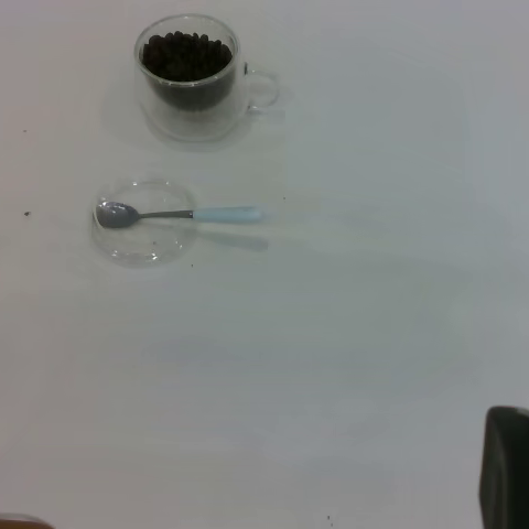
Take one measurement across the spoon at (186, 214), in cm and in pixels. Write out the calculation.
Physical span ≈ 13.5 cm
Edge pixels: (96, 214), (261, 214)
Apparent span = 261 - 96 = 165 px
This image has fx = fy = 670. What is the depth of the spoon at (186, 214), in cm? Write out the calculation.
Distance = focal length × physical span / apparent span = 670 × 13.5 / 165 = 54.8 cm
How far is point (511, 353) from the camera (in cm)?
51.1
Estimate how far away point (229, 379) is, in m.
0.492
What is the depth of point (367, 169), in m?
0.601
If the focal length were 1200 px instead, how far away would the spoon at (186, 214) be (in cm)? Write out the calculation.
Distance = focal length × physical span / apparent span = 1200 × 13.5 / 165 = 98.2 cm
